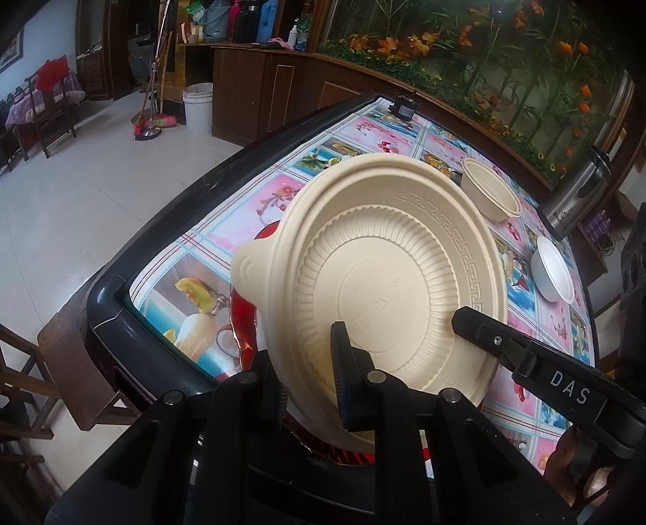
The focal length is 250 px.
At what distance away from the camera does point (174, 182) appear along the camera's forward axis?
4.159ft

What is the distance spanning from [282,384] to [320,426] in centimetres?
2.7

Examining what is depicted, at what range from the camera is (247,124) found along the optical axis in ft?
4.672

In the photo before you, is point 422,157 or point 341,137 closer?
point 341,137

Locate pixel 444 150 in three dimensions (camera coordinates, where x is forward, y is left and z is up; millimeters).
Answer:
(473, -310, 265)

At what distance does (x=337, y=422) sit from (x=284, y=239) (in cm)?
7.6

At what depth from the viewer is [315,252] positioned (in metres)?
0.130

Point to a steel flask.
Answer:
(577, 198)

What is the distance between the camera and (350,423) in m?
0.067

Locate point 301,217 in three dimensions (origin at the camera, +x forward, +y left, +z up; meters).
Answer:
(0.093, 0.003, 0.018)

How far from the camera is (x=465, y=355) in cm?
12.8

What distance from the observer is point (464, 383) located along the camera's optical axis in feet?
0.386

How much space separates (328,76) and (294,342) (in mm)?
1522

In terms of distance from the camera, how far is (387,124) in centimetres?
47.2

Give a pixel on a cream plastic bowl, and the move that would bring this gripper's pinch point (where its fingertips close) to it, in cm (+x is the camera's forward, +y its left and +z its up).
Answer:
(388, 275), offset (1.7, -4.8, 2.9)

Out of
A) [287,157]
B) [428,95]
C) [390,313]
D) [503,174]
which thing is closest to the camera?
[390,313]

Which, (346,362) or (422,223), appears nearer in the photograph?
(346,362)

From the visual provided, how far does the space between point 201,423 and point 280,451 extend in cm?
9.5

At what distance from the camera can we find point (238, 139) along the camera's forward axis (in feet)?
5.049
